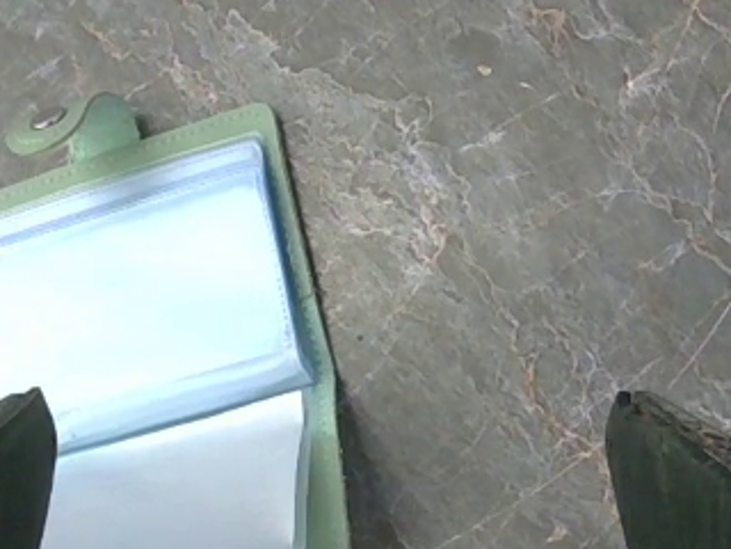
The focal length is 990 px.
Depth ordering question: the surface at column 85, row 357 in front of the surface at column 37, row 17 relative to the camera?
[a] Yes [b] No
a
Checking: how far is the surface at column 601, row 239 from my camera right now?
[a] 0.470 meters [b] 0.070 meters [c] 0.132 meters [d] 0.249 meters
d
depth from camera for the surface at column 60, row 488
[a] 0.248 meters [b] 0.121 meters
a
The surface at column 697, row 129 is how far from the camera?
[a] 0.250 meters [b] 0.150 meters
a
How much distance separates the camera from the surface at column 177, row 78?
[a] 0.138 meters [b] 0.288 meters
b
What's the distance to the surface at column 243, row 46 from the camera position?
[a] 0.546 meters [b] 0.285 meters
b
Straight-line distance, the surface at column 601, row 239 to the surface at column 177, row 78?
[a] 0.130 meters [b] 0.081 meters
a
